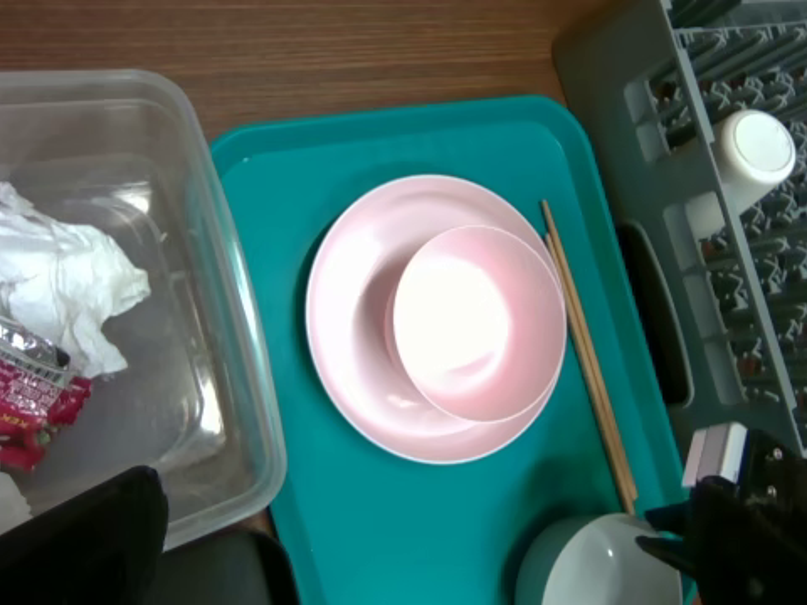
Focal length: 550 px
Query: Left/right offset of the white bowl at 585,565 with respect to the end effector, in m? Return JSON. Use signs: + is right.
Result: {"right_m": 0.113}
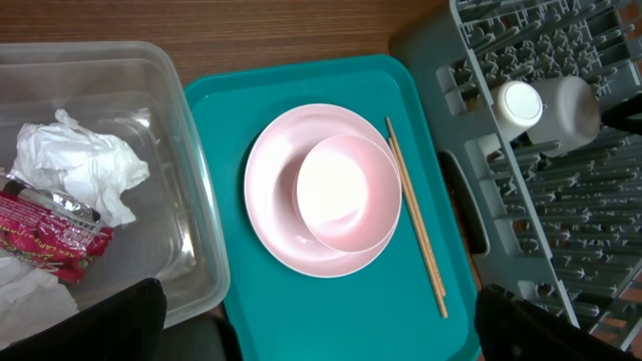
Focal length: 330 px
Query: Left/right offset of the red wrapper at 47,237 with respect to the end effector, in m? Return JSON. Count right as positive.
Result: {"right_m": -0.189}
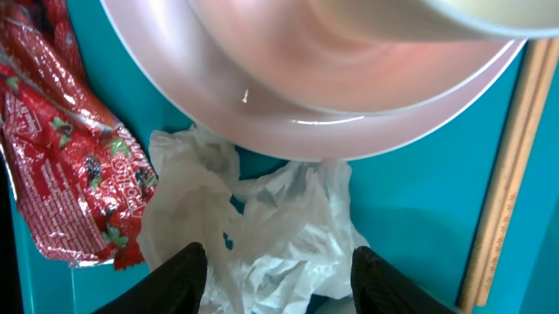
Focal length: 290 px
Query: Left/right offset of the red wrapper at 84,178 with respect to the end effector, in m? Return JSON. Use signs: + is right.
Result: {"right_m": -0.091}
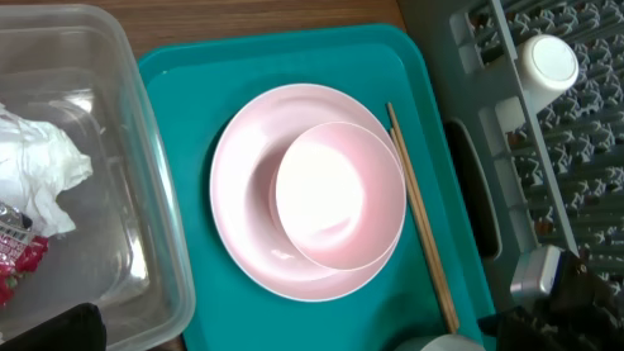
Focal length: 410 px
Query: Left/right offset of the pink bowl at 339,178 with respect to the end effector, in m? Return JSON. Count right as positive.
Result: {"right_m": 0.034}
